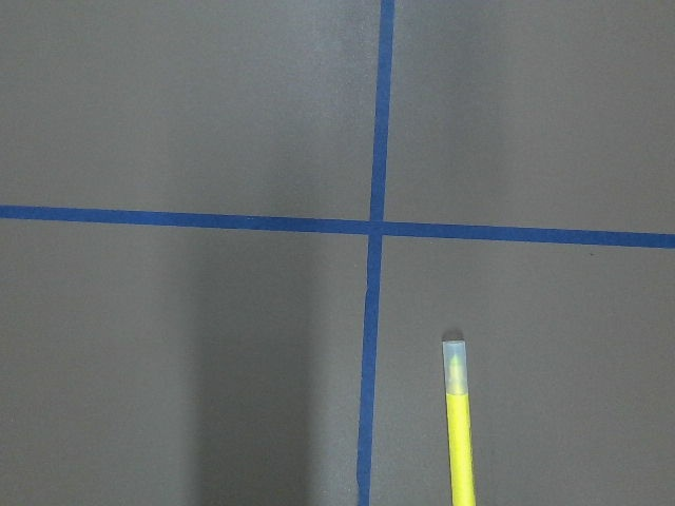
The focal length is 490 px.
| the point at (463, 280) distance from viewpoint | 0.35 metres |
| Euclidean the point at (463, 280)–the point at (672, 275) | 0.15 metres |
| sensor-to-point at (55, 328) distance | 0.37 metres |
| the point at (480, 473) z distance from camera | 0.35 metres |
| distance from the point at (334, 222) to the point at (55, 328) | 0.22 metres |
| camera range to the point at (672, 275) | 0.34 metres |
| the point at (469, 163) distance from viewpoint | 0.35 metres |
